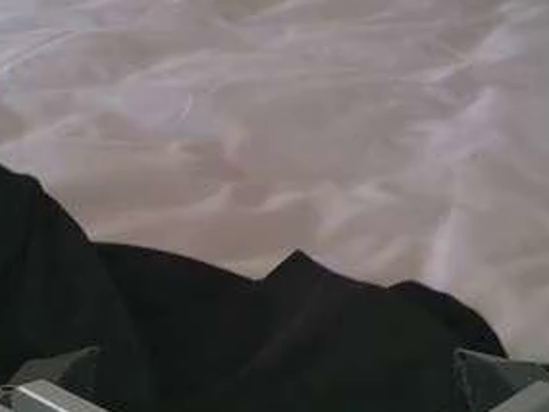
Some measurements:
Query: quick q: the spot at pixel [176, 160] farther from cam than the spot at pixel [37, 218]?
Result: Yes.
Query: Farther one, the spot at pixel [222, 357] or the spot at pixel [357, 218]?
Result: The spot at pixel [357, 218], I'd say.
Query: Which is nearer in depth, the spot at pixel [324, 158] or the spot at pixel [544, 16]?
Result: It looks like the spot at pixel [324, 158] is nearer.
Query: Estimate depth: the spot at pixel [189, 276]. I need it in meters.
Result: I'd say 0.359m.
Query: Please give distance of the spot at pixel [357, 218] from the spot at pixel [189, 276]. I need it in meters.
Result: About 0.147m, straight-line.
